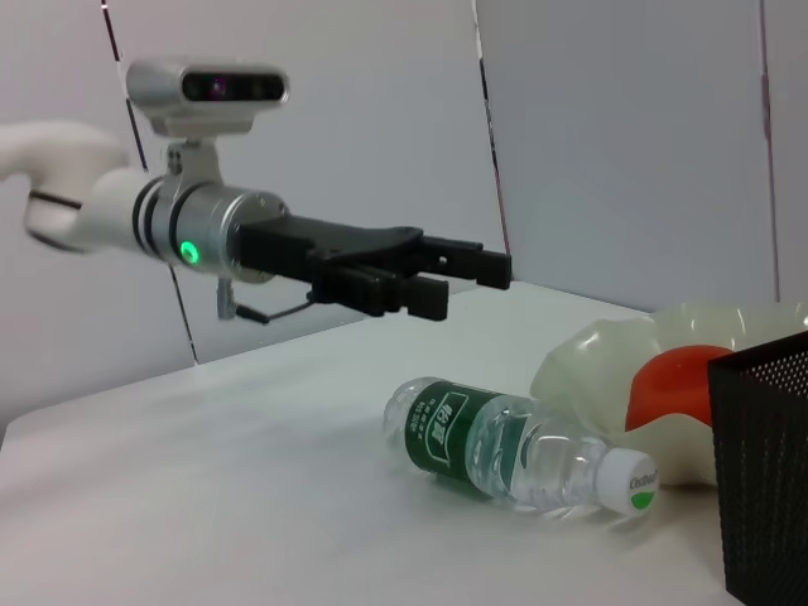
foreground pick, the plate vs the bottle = The bottle
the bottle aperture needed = 6.0 centimeters
